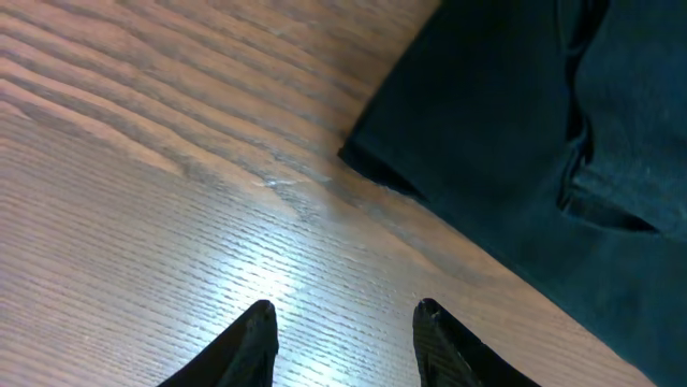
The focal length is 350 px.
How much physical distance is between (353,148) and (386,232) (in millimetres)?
45

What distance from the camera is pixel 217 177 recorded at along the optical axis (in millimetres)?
169

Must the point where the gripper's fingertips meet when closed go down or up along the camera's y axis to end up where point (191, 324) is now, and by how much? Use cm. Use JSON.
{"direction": "down", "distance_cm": 3.4}

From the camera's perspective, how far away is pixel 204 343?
0.595 ft

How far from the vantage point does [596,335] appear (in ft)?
0.600

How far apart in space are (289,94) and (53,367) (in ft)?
0.620

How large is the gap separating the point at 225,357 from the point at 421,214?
12.6 cm

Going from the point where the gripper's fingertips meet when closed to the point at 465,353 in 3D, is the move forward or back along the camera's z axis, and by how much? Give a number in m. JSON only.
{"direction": "back", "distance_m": 0.031}

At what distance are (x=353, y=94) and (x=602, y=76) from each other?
4.60 inches

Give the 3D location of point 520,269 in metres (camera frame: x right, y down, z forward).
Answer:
(0.088, 0.038, 0.177)

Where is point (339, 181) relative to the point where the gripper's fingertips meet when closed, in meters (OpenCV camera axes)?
(-0.002, -0.040, 0.075)

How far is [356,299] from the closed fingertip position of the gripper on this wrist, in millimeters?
86

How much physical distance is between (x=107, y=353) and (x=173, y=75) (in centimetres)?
14.7

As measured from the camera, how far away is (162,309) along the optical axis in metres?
0.178

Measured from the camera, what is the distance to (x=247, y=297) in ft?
0.584

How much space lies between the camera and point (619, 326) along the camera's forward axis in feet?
0.595

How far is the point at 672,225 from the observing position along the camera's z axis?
0.170 meters

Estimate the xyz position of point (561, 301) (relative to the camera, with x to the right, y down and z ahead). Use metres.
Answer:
(0.112, 0.056, 0.179)

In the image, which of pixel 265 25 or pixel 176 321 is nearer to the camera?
pixel 265 25

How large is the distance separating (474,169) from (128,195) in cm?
17.0

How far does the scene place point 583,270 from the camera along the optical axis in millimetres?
176

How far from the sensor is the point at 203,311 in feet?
0.587

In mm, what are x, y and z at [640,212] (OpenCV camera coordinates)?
(144, 9, 169)

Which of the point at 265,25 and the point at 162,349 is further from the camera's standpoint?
the point at 162,349
